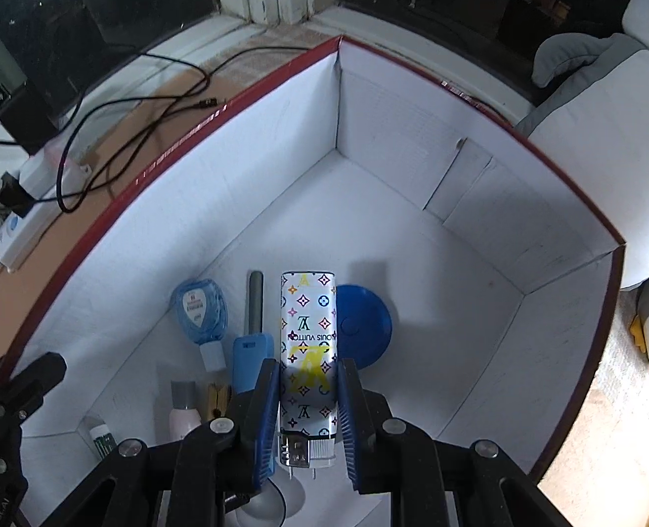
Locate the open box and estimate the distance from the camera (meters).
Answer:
[227, 109], 0.115 meters

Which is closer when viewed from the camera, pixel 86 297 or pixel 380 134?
pixel 86 297

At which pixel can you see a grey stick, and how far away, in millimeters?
[255, 300], 183 millimeters

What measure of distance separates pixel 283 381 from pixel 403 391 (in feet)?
0.30

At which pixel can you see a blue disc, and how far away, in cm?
[363, 324], 16.9 cm

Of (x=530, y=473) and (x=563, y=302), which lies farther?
(x=563, y=302)

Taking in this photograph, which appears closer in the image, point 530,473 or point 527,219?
point 530,473

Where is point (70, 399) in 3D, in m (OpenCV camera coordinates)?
(-0.162, 0.083, 0.129)

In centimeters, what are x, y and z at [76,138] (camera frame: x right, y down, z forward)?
(-26.0, -14.3, 22.5)

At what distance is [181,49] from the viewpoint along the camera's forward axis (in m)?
0.28

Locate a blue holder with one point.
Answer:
[252,361]

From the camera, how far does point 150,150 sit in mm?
235

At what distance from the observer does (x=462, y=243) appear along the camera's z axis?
20.4 cm

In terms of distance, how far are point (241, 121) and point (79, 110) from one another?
0.935 ft

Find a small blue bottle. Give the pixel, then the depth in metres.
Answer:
(200, 312), 0.165 metres

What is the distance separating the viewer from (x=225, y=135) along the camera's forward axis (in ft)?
0.41

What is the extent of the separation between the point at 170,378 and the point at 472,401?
0.19 meters

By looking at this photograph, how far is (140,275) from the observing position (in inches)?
5.41

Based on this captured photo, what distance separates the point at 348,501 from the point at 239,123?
0.706 ft

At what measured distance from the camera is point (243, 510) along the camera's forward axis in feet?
0.45

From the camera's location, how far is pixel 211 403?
0.15 meters

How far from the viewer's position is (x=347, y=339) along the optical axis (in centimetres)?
16.6
